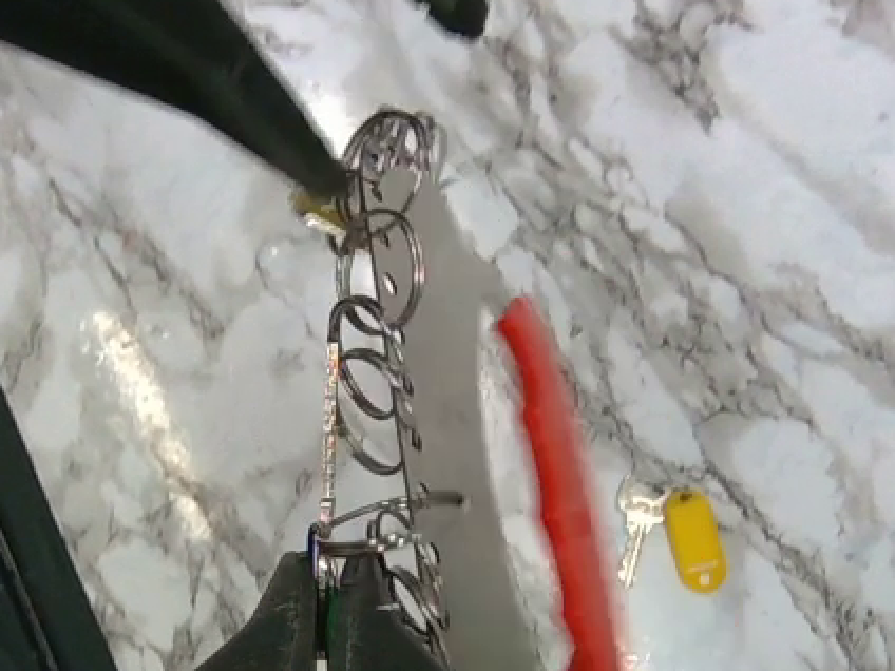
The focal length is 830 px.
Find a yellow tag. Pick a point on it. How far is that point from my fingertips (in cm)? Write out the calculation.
Where the fingertips would meet: at (334, 572), depth ≈ 14.9 cm
Yellow tag: at (689, 515), depth ≈ 38.5 cm
Ahead = object depth − fingertip depth = 38.5 − 14.9 = 23.6 cm
Right of the fingertips ≈ 15.5 cm
Down from the fingertips ≈ 0.5 cm
Distance = √(ahead² + right² + down²) = √(23.6² + 15.5² + 0.5²) = 28.2 cm
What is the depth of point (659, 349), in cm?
39.8
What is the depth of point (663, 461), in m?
0.394
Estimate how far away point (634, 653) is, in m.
0.389
